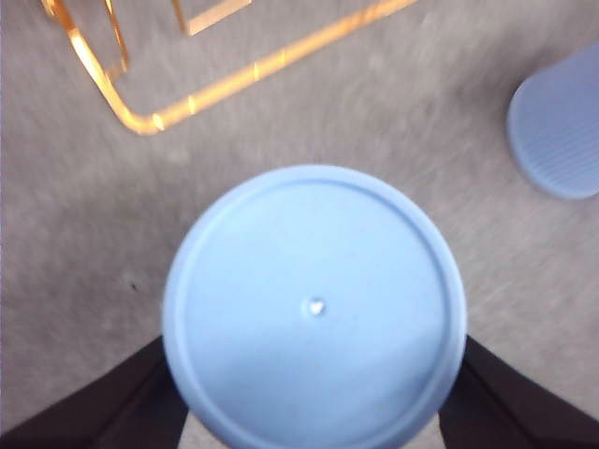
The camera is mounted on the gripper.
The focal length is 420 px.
Q1. Which sits in front relative to the camera, the point at (375, 339) or the point at (419, 31)?
A1. point at (375, 339)

Q2. Say whether the point at (276, 404) sits closer to the lens than the point at (570, 323) does. (yes/no)
A2. Yes

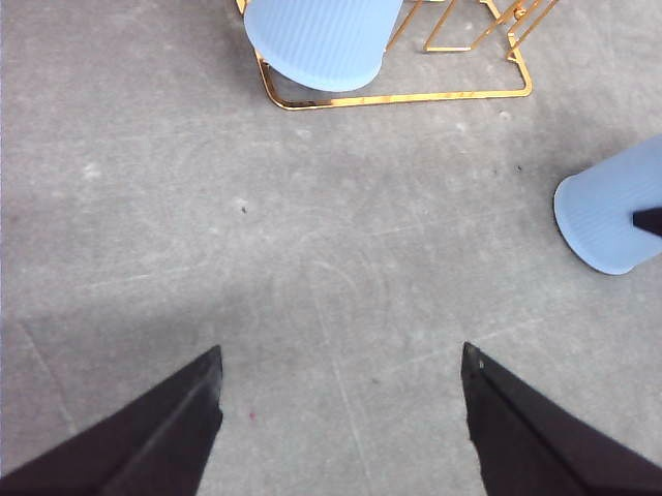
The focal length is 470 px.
Q3. Which sits in front relative to the camera, the point at (604, 79) or the point at (28, 179)?
A3. point at (28, 179)

Q4. Say whether the point at (104, 297) sits closer to the lens than the point at (176, 63) does. (yes/no)
A4. Yes

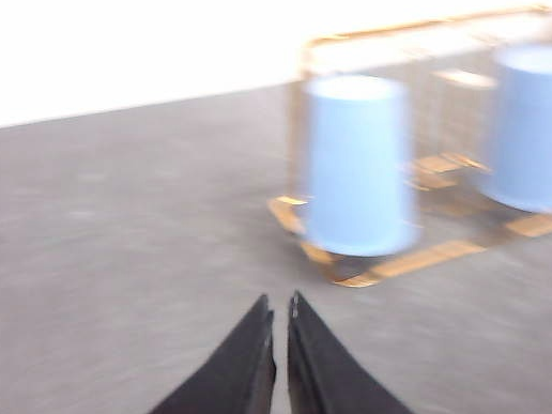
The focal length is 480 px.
Q5. Which sits in front relative to the camera, the point at (346, 244) or the point at (98, 43)?
A5. point at (346, 244)

Q6. Say whether the point at (279, 70) sits closer to the lens than the point at (57, 351) does. (yes/no)
A6. No

